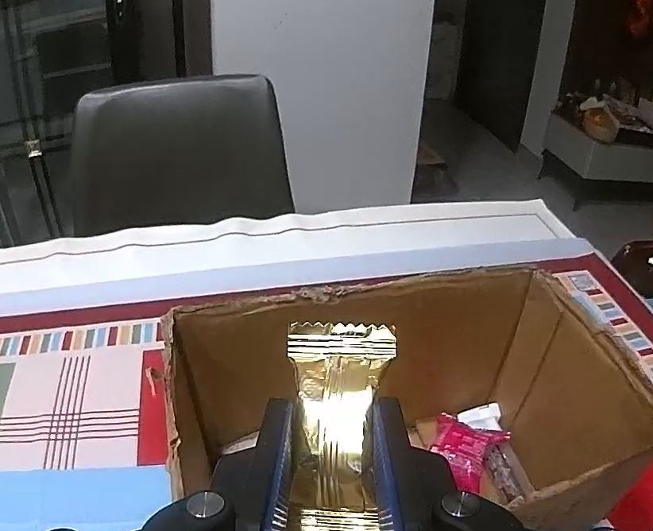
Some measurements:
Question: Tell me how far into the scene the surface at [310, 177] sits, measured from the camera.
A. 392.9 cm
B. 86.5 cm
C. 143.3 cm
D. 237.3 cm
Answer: C.

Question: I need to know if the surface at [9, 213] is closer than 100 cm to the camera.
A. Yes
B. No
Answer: B.

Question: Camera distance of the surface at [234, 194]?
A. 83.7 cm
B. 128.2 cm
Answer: A.

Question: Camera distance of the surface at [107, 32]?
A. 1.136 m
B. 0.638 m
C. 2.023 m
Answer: A.

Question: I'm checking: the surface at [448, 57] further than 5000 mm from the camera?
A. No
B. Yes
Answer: A.

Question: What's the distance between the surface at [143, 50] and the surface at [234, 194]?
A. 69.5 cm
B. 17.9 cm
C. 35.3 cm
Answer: A.

